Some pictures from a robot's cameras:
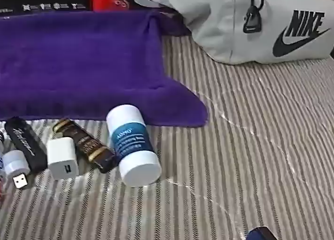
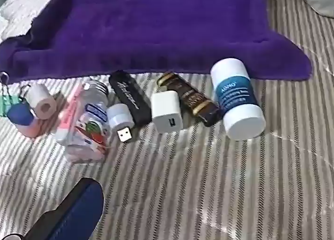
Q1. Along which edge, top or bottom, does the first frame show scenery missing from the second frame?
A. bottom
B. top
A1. B

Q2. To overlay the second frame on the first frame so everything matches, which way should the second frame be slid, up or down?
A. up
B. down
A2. B

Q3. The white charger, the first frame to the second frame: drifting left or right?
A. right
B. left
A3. A

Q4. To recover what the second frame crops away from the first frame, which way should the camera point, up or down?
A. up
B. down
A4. A

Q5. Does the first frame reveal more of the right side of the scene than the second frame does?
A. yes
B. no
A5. A

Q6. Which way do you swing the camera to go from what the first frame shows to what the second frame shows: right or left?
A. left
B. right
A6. A

